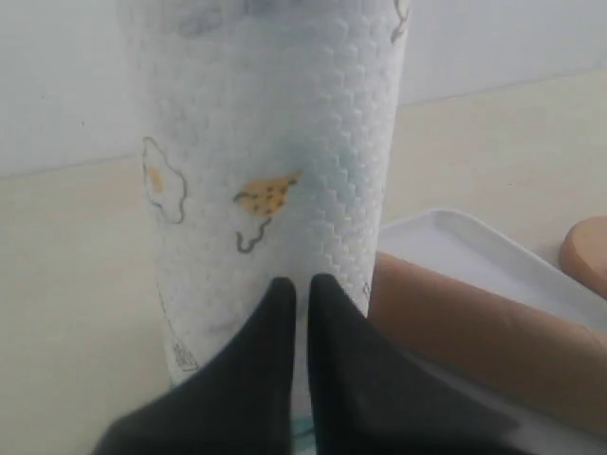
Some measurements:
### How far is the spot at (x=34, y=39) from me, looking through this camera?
428 mm or so.

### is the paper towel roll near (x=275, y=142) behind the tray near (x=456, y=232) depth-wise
No.

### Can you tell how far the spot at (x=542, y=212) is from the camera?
439 mm.

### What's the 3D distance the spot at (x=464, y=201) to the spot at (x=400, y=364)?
Just about 405 mm.

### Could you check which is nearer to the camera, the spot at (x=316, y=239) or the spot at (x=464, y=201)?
It looks like the spot at (x=316, y=239) is nearer.

